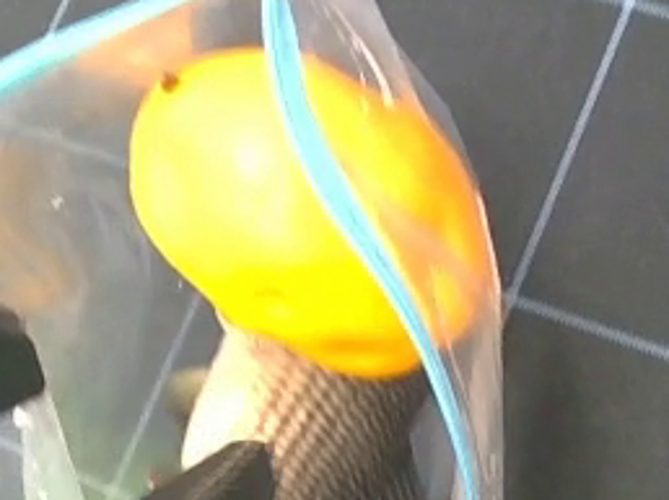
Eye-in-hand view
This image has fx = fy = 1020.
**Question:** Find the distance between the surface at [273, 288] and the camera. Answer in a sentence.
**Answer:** The range from the camera to the surface at [273, 288] is 22 centimetres.

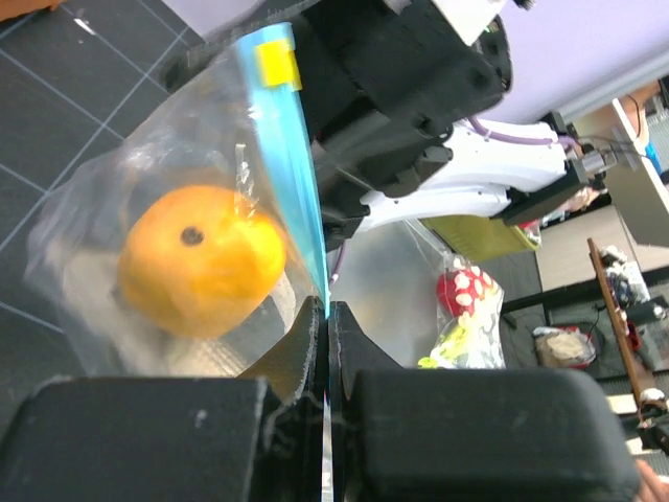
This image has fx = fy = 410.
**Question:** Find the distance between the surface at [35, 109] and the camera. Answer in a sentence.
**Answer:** The range from the camera to the surface at [35, 109] is 38 centimetres.

